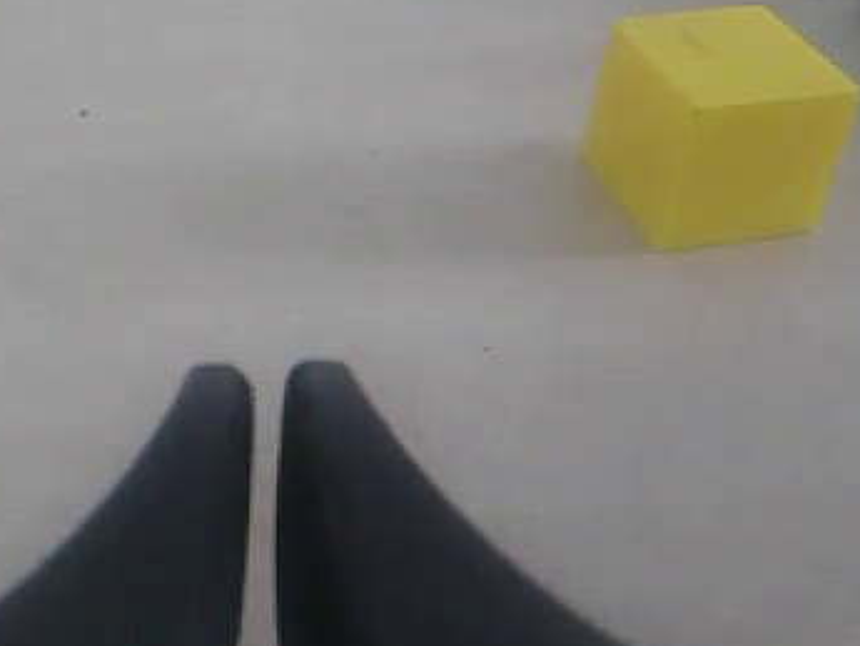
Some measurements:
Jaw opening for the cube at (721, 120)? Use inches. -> The cube at (721, 120): about 3.5 in.
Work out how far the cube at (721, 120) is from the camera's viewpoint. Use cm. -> Its depth is about 39.6 cm.
